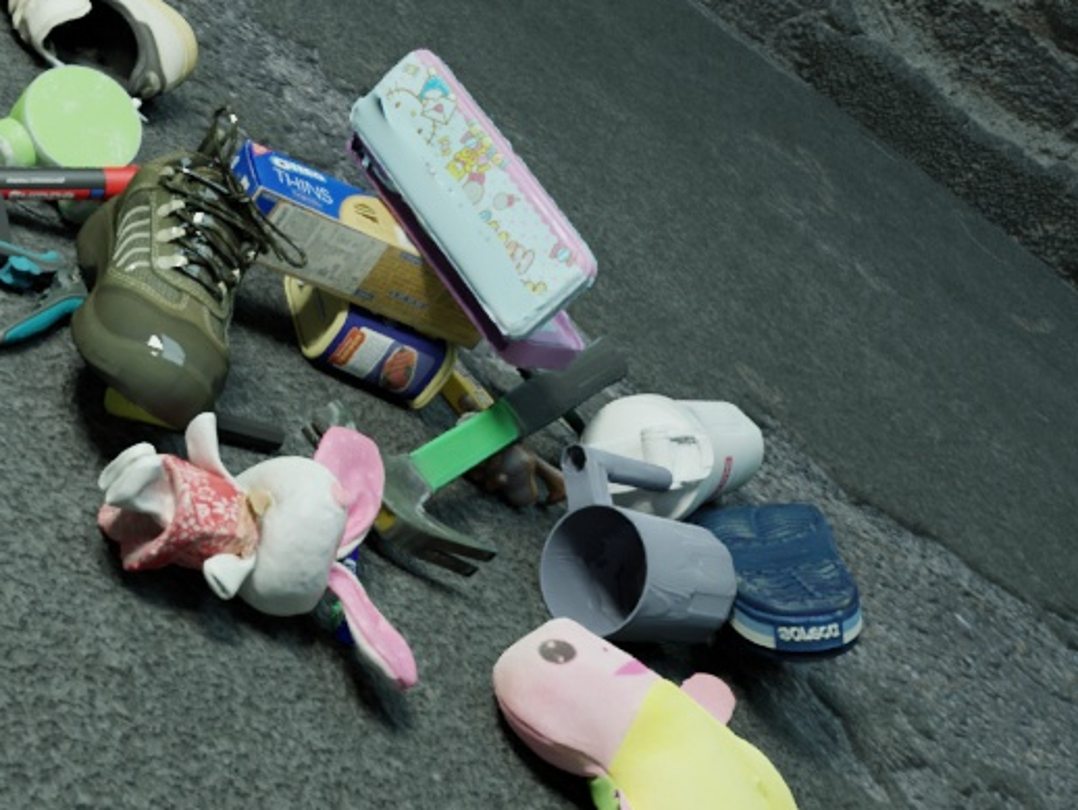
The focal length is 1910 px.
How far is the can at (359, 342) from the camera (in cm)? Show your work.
Edge pixels: (285, 295), (454, 369)
Real size across the view ≈ 12.6 cm
Size in pixels = √((454 − 285)² + (369 − 295)²) = 184 px
Distance = focal length × real size / size in pixels = 1910 × 12.6 / 184 = 130.8 cm
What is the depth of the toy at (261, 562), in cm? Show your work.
Edge pixels: (97, 518), (413, 654)
Real size across the view ≈ 17.9 cm
Size in pixels = √((413 − 97)² + (654 − 518)²) = 344 px
Distance = focal length × real size / size in pixels = 1910 × 17.9 / 344 = 99.4 cm
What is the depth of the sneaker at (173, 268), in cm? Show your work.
Edge pixels: (228, 108), (165, 427)
Real size across the view ≈ 18.3 cm
Size in pixels = √((228 − 165)² + (427 − 108)²) = 325 px
Distance = focal length × real size / size in pixels = 1910 × 18.3 / 325 = 107.5 cm
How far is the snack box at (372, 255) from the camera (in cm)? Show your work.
Edge pixels: (242, 146), (480, 340)
Real size across the view ≈ 19.9 cm
Size in pixels = √((480 − 242)² + (340 − 146)²) = 307 px
Distance = focal length × real size / size in pixels = 1910 × 19.9 / 307 = 123.8 cm
